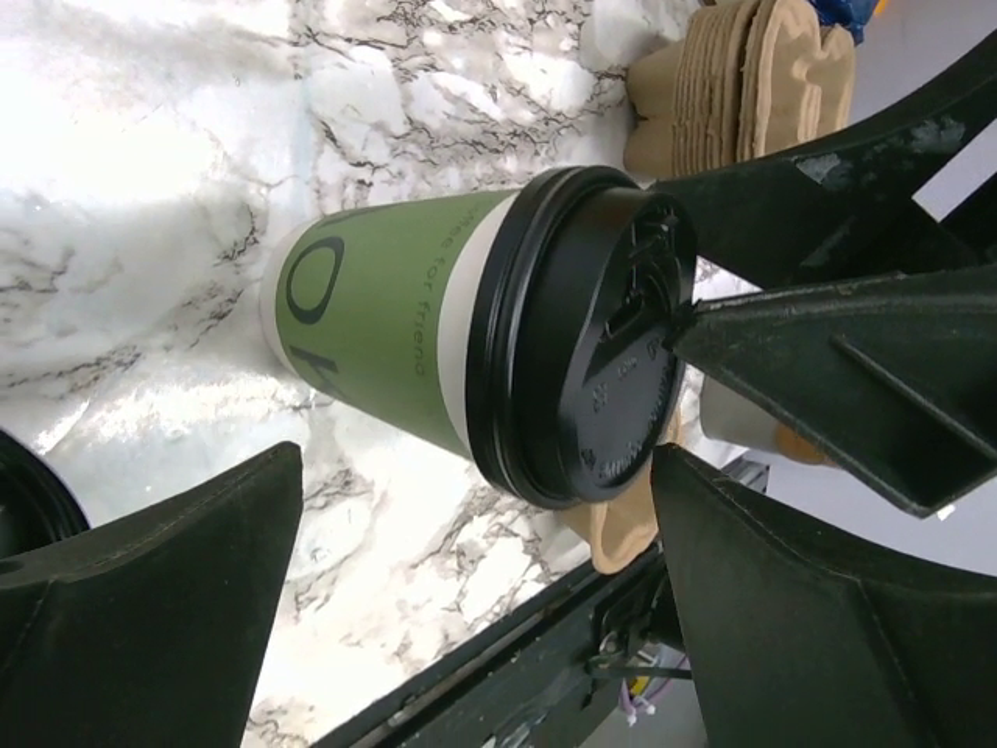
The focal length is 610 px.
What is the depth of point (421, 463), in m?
0.276
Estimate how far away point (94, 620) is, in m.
0.074
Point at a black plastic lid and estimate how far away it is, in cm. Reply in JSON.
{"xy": [572, 374], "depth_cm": 12.4}
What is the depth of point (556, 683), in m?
0.423
